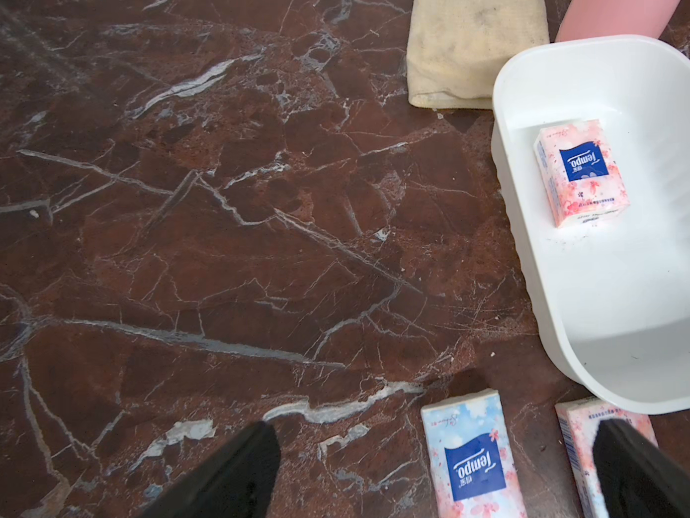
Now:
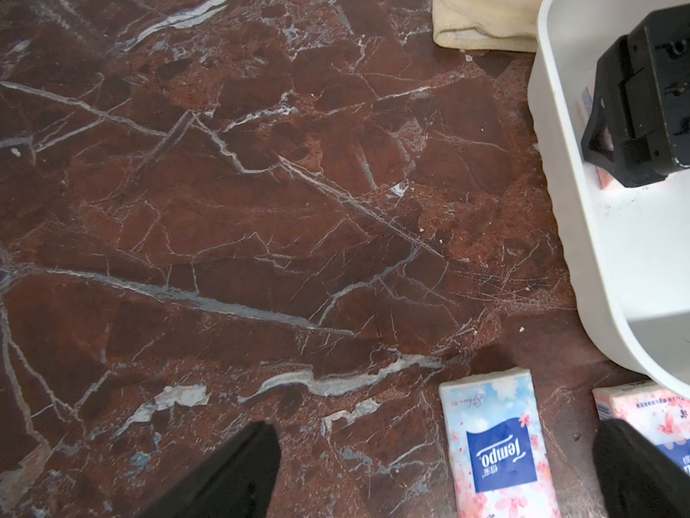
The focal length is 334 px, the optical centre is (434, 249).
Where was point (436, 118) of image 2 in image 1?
[413, 169]
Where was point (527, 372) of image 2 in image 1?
[495, 393]
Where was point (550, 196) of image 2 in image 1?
[512, 235]
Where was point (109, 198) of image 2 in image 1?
[121, 252]
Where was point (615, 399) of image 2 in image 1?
[571, 413]
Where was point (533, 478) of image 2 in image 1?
[502, 486]
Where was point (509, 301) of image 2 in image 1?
[481, 330]
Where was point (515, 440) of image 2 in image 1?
[486, 452]
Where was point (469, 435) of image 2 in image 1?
[446, 451]
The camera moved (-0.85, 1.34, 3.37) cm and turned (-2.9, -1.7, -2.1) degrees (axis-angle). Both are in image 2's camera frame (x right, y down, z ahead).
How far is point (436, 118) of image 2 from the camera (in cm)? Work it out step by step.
Match in image 1: (413, 169)
Lens distortion: small, but non-square pixels can throw off triangulation
Depth by eye: about 25.6 cm
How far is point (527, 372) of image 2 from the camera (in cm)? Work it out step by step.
Match in image 1: (495, 393)
Lens distortion: small, but non-square pixels can throw off triangulation
Depth by eye: about 18.6 cm
